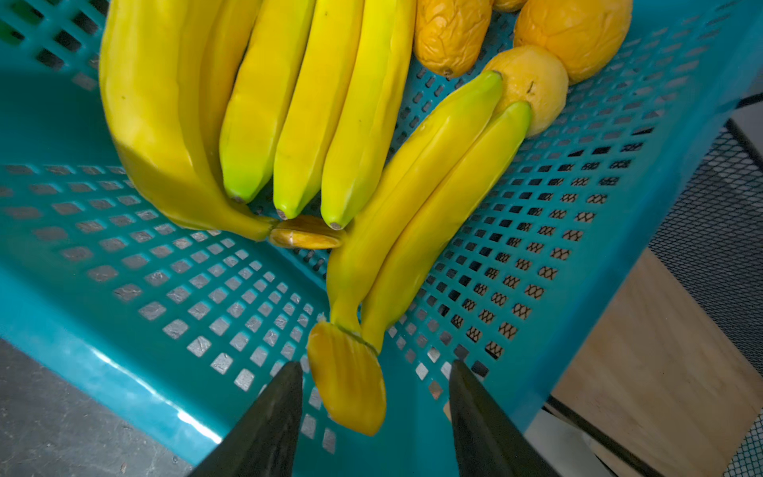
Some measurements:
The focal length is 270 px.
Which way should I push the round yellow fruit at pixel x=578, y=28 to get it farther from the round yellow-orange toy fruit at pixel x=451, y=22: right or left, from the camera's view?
right
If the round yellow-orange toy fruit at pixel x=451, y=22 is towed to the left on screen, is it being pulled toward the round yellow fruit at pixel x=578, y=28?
no
